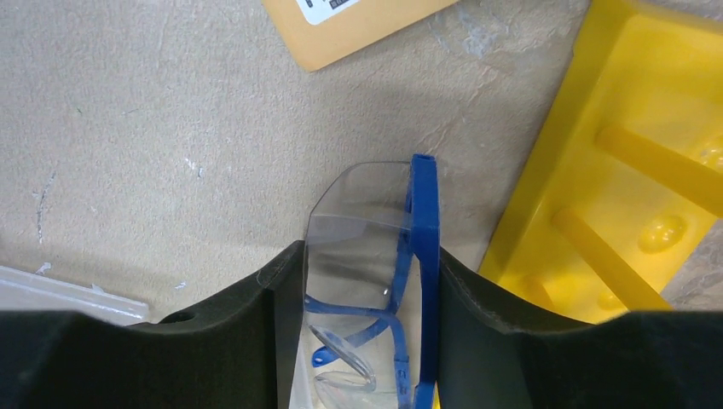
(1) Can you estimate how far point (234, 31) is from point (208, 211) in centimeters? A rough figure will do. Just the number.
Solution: 7
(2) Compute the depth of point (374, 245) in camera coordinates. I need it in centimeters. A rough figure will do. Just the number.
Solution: 14
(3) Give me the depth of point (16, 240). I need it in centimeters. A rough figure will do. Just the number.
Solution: 15
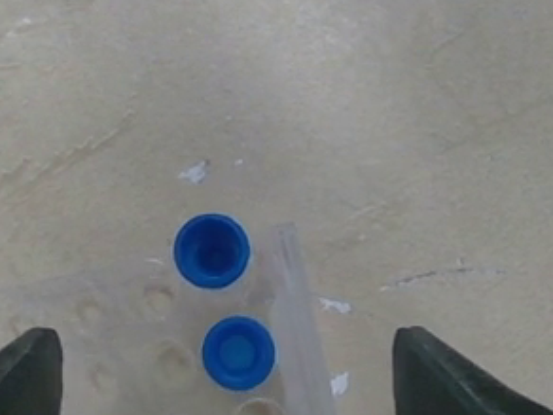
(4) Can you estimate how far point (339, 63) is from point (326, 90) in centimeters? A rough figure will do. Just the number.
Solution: 1
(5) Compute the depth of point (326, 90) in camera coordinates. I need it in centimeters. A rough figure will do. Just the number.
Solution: 24
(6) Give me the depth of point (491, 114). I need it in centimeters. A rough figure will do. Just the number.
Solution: 24
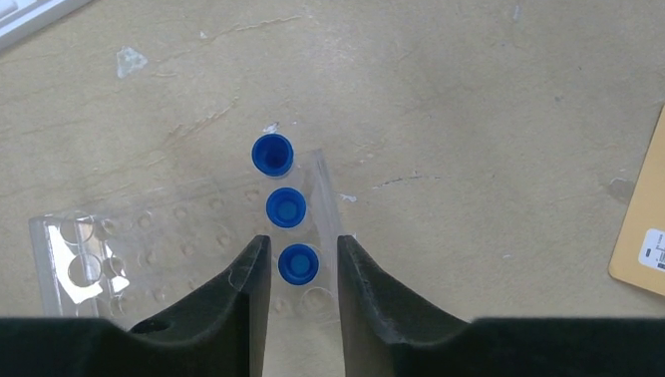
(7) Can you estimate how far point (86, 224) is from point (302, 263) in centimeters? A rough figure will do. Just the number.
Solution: 14
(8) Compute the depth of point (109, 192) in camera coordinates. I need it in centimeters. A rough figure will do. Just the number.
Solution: 22
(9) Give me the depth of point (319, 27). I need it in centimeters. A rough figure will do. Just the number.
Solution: 24
